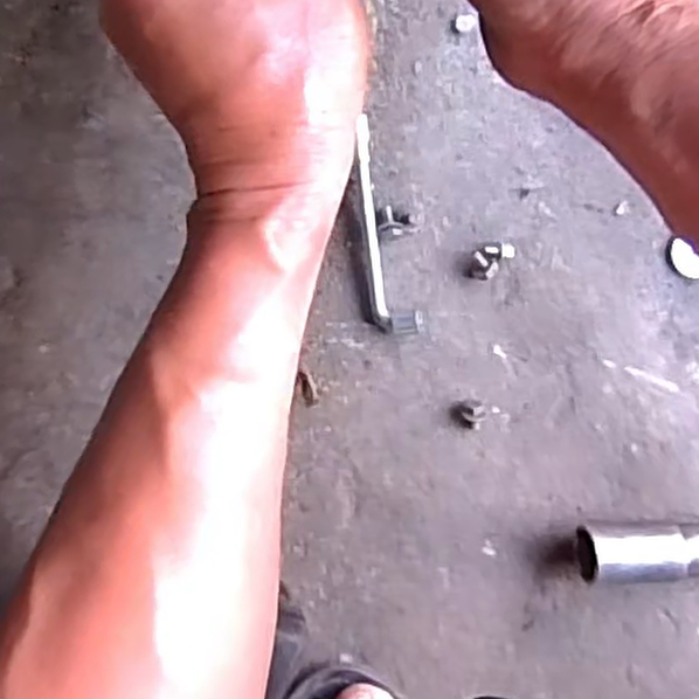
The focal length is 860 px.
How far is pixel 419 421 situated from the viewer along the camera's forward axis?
0.44m

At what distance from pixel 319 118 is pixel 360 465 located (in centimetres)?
24.2

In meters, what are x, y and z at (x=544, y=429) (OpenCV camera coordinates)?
(0.097, 0.041, 0.450)

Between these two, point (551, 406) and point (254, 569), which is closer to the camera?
point (254, 569)

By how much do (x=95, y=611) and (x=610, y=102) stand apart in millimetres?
190

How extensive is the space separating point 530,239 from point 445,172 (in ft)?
0.18

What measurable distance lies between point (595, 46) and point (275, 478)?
14.4cm

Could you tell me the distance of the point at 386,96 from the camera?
0.42 metres

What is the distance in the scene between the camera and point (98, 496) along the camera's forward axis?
0.744ft

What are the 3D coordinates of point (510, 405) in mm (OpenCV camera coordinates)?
(80, 28, 448)

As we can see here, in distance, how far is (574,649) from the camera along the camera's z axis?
0.46 metres

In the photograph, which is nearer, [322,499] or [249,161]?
[249,161]

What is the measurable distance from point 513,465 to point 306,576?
0.12 m

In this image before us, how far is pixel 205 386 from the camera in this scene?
228 mm

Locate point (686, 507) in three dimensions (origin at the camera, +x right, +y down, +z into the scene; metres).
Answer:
(0.169, 0.080, 0.458)

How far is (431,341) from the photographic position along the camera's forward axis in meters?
0.44

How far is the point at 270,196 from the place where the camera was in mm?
235

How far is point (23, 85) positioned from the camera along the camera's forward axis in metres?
0.38

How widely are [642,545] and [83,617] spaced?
0.30 metres

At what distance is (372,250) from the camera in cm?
42.6

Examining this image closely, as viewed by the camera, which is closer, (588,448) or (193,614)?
(193,614)
